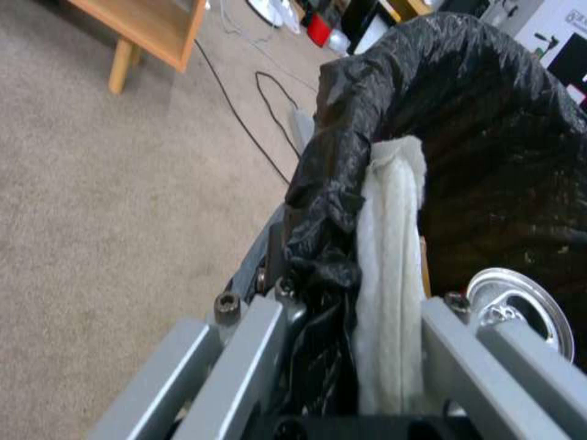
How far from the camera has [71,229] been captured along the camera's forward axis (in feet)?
1.816

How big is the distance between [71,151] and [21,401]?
40.1 centimetres

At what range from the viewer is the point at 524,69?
150 millimetres

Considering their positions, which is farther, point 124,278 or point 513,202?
point 124,278

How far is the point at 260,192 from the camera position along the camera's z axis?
3.222 feet

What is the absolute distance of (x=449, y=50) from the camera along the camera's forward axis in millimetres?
139

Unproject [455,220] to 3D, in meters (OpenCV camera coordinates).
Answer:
(0.118, 0.000, 0.217)

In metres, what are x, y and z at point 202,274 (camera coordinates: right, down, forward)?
(-0.213, 0.095, 0.680)

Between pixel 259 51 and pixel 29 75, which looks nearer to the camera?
pixel 29 75

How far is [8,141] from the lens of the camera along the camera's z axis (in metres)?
0.568

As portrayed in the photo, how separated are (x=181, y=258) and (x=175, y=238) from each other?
0.141 feet

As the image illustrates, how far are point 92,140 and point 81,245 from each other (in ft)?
0.762

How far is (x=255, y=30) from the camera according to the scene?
1826mm

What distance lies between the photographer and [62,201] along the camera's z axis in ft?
1.869

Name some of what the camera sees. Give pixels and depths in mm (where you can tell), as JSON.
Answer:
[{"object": "black plastic liner bag", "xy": [465, 121], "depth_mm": 174}, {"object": "white tissue", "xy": [392, 244]}]

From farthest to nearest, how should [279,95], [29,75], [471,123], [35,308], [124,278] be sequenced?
[279,95] → [29,75] → [124,278] → [35,308] → [471,123]

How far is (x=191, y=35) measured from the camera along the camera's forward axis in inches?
29.55

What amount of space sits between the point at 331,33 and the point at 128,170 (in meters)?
2.554
